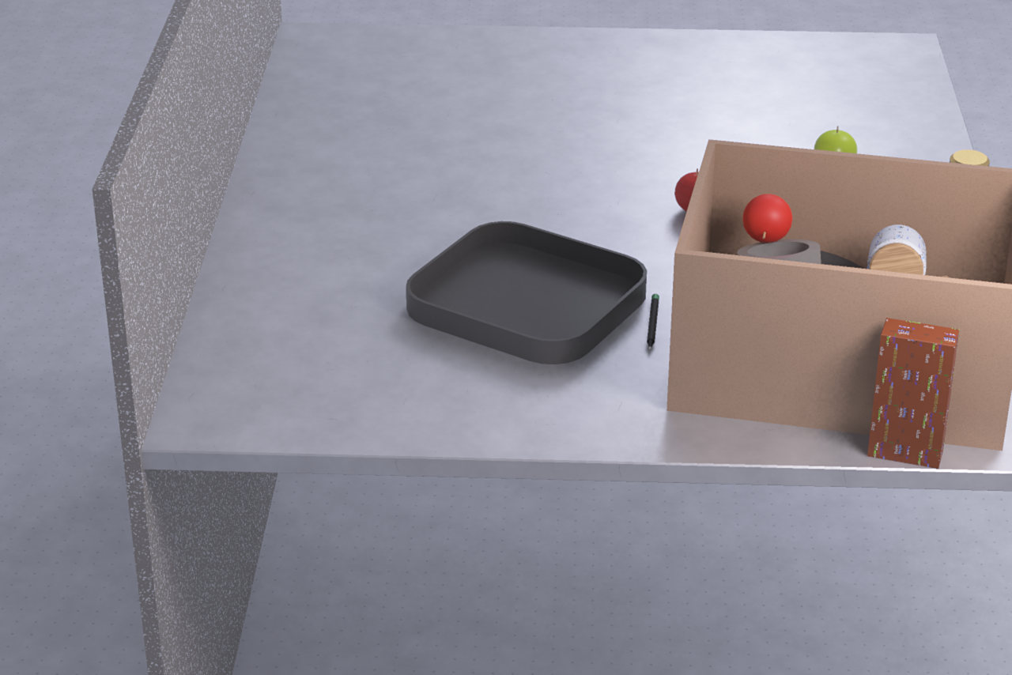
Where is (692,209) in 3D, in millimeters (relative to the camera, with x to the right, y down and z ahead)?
(224, -153, 2549)

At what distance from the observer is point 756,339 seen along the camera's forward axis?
2.498 m

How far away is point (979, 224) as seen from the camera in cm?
267.9

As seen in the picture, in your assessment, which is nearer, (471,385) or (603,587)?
(471,385)

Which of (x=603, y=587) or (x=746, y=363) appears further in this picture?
(x=603, y=587)

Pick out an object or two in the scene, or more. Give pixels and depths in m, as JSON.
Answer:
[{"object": "tray", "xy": [526, 292], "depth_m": 2.810}, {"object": "jar", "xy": [897, 250], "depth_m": 2.495}]

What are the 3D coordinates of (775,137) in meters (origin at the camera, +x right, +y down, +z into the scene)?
(0.406, -0.302, 3.204)

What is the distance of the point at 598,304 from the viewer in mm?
2782

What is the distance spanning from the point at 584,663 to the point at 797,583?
0.397 metres

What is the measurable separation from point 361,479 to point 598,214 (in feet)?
2.801

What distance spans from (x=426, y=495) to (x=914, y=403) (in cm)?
132.4

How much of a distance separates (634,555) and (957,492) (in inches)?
23.01

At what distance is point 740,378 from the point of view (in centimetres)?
253.1

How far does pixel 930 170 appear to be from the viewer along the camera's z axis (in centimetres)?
265.5

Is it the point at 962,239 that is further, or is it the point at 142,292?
the point at 962,239

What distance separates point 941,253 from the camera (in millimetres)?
2712

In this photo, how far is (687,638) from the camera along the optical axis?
328.5 centimetres

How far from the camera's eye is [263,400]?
2595mm
